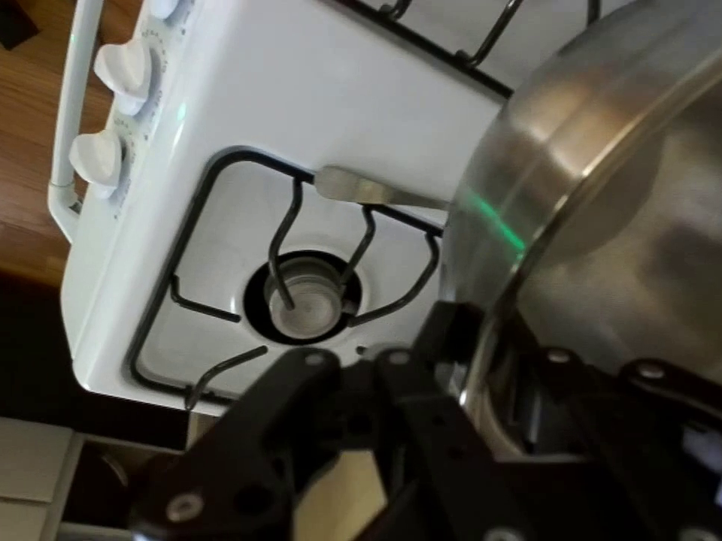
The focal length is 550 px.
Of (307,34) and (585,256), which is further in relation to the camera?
(307,34)

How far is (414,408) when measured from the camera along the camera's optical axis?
0.103 metres

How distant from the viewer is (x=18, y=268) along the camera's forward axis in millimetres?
1429

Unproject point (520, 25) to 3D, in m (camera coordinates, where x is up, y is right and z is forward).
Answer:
(0.163, 0.106, 0.367)

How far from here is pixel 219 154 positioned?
36.3 centimetres

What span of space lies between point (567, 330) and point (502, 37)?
0.222 meters

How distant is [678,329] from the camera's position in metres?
0.245

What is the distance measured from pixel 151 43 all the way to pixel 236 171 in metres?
0.107

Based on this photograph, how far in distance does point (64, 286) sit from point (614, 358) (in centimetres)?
46.6

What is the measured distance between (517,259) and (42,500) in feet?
5.856

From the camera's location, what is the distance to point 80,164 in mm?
391

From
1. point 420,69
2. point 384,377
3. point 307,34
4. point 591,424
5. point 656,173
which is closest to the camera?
point 591,424

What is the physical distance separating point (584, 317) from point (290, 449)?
183 millimetres

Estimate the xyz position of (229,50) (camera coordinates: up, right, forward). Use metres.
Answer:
(0.130, -0.078, 0.327)

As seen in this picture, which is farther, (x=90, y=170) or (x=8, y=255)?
(x=8, y=255)

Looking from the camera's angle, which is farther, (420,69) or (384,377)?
(420,69)

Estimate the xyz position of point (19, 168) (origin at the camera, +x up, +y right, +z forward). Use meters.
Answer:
(0.236, -0.790, 1.283)

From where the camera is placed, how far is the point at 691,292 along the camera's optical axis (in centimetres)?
24.3

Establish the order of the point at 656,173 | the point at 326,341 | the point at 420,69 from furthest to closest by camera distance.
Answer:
the point at 326,341 → the point at 420,69 → the point at 656,173

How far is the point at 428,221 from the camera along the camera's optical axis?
1.384 ft

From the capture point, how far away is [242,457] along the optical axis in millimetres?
92

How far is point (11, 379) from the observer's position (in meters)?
1.595

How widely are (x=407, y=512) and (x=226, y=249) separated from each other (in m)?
0.351
